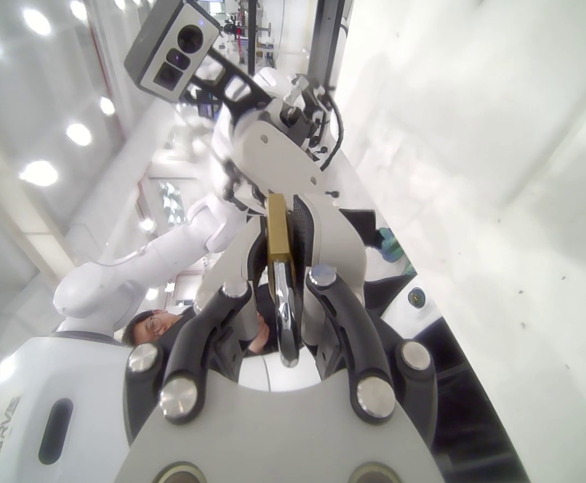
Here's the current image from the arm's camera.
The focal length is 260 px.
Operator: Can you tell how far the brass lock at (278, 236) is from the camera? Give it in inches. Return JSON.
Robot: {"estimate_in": 4.4}
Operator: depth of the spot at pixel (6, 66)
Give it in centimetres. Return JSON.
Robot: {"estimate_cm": 251.6}
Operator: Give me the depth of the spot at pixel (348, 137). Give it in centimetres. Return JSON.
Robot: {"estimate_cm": 42.8}
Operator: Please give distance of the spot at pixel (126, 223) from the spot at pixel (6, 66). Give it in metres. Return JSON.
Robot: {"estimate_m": 2.466}
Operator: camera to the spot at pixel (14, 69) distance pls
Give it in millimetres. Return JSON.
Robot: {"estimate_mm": 2618}
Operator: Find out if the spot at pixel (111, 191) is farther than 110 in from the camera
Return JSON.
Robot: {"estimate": true}
